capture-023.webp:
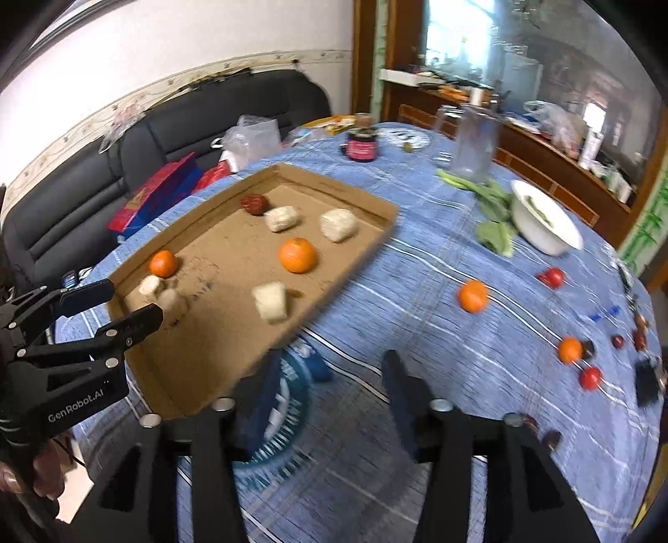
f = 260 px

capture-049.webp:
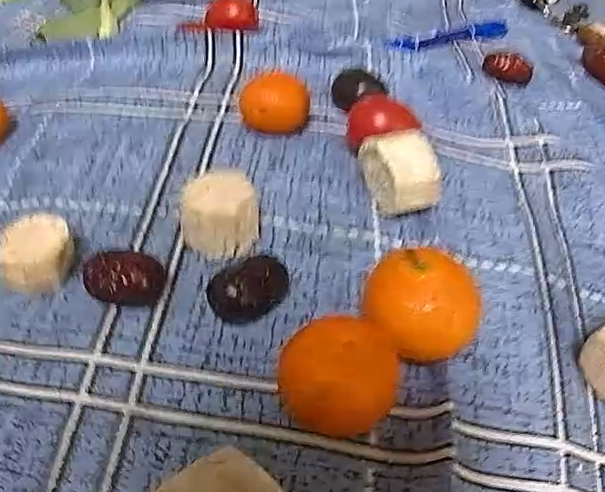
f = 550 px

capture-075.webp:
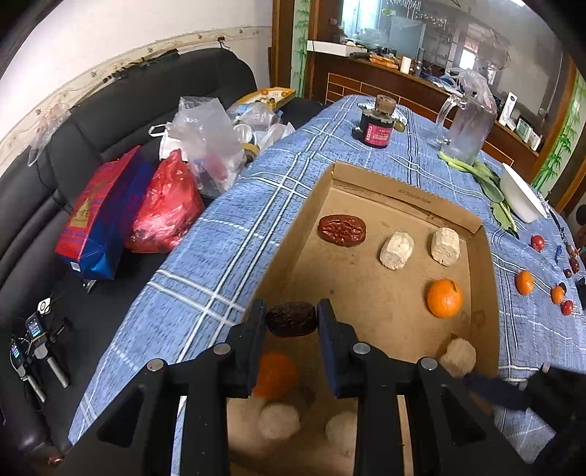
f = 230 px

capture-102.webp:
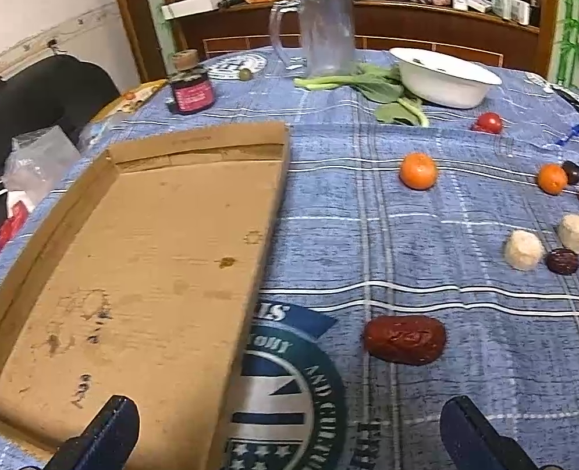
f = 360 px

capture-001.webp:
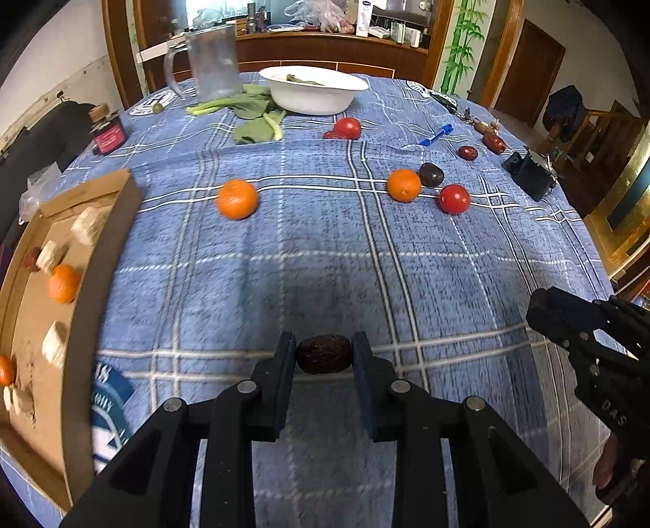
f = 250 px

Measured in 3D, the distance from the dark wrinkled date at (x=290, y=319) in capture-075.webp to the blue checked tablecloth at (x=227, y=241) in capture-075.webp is 4.4 inches.
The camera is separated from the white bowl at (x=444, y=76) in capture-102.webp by 14.5 inches.
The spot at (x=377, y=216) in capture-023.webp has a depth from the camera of 11.6 inches.
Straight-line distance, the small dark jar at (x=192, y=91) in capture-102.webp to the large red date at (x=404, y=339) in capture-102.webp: 16.7 inches.
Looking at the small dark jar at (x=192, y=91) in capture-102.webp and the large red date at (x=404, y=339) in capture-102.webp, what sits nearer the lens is the large red date.
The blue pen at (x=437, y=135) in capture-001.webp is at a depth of 11.5 inches.
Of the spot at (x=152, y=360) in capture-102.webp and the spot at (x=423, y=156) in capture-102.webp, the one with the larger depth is the spot at (x=423, y=156) in capture-102.webp.
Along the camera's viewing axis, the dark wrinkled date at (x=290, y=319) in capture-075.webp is 4.5 inches out.
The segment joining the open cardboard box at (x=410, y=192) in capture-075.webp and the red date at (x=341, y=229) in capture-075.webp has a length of 4.0 inches.
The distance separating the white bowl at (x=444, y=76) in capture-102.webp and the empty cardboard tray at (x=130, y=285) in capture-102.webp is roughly 15.6 inches.
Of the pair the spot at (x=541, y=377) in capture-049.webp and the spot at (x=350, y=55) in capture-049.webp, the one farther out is the spot at (x=350, y=55) in capture-049.webp.
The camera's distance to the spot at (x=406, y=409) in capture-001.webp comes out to 2.5 inches.
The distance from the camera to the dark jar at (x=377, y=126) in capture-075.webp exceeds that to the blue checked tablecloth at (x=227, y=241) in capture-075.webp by 4.2 inches.
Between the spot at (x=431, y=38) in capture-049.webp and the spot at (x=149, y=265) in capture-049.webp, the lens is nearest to the spot at (x=149, y=265) in capture-049.webp.
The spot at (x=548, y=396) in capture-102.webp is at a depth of 5.8 inches.
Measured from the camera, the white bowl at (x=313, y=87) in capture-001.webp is 9.2 inches away.
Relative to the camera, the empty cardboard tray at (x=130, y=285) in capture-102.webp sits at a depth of 9.3 inches.
